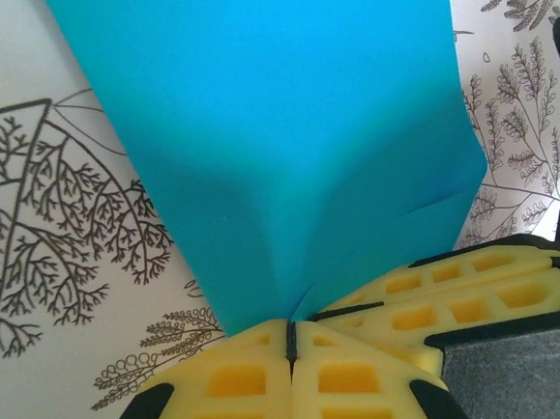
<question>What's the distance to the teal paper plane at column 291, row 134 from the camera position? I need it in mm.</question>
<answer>About 88 mm.</answer>
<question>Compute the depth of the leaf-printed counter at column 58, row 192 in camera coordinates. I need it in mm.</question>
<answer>About 69 mm.</answer>
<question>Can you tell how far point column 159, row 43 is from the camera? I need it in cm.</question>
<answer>About 6.9 cm.</answer>
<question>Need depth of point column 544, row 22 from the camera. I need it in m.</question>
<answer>About 0.130 m.</answer>
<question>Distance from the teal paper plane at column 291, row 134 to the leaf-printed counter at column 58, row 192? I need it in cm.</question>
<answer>About 5.0 cm.</answer>
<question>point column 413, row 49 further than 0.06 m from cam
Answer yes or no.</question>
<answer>Yes.</answer>
